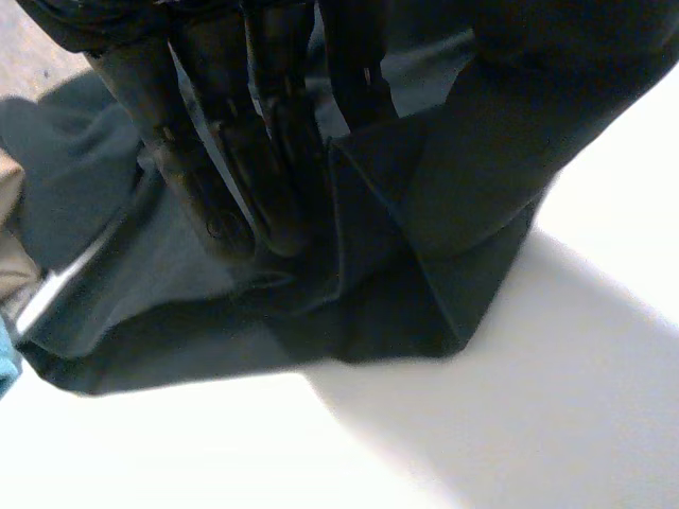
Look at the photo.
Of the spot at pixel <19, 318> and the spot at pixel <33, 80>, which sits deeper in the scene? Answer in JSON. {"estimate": "spot at pixel <33, 80>"}
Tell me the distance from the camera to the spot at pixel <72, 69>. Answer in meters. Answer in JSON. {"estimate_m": 0.616}
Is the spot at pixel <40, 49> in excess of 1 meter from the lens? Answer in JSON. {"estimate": false}
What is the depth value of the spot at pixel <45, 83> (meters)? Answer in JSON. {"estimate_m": 0.609}
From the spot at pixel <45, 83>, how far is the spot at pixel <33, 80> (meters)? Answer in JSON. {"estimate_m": 0.014}
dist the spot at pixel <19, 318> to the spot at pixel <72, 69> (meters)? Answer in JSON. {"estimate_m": 0.500}
